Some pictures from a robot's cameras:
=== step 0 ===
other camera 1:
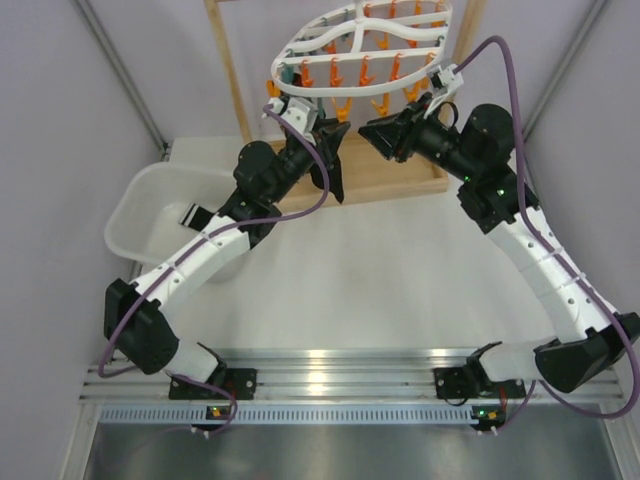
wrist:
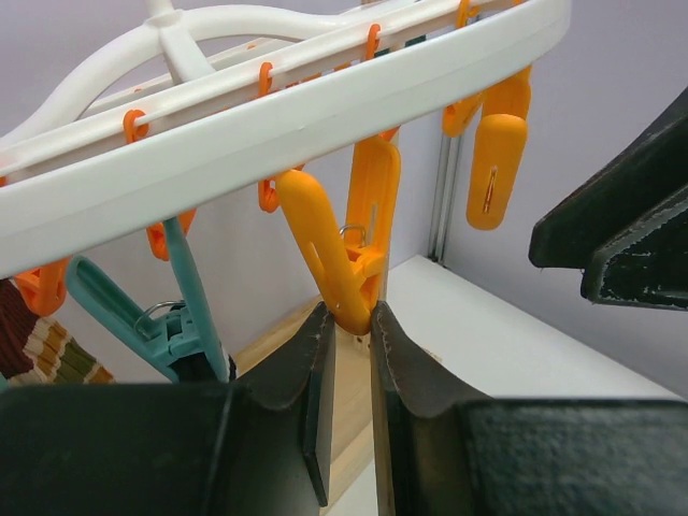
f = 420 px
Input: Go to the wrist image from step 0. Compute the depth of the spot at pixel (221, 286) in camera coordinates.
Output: 61.0 centimetres
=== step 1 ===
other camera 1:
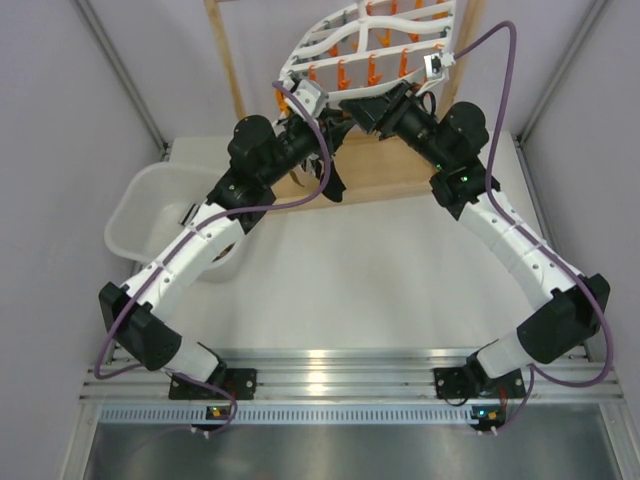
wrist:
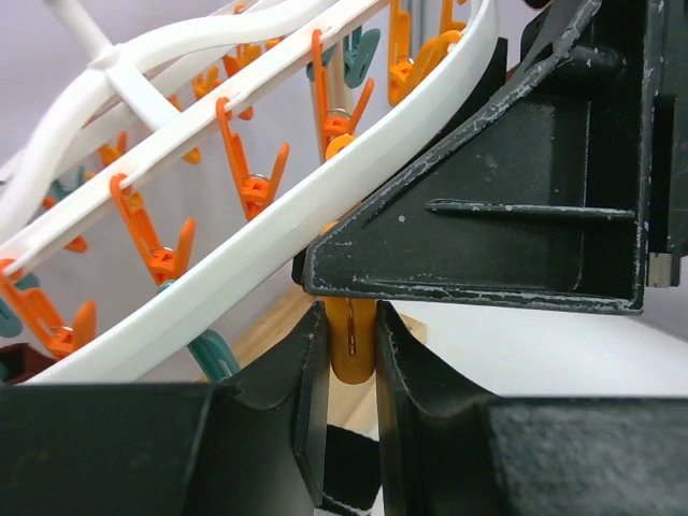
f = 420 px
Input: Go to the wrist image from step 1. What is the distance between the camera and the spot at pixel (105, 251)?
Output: 48.9 centimetres
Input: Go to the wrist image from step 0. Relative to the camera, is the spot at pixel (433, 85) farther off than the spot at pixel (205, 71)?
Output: nope
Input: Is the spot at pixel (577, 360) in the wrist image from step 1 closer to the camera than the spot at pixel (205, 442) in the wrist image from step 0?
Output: nope
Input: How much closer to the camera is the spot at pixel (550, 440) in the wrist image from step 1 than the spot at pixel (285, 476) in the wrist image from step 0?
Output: 2.7 centimetres
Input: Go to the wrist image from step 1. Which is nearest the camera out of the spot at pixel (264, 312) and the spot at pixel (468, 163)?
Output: the spot at pixel (468, 163)
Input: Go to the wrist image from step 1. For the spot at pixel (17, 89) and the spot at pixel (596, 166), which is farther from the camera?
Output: the spot at pixel (17, 89)
